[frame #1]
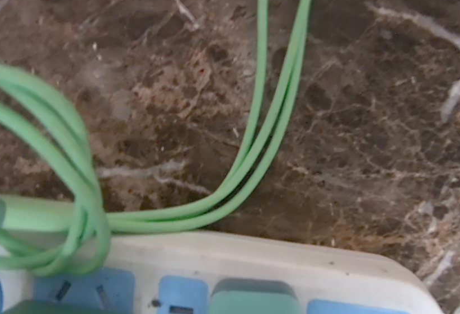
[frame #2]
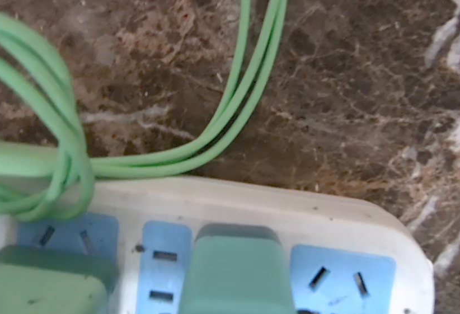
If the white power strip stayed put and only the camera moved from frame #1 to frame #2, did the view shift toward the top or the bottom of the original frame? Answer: The bottom
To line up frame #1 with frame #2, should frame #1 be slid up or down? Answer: Up
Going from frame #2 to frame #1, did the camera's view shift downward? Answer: No
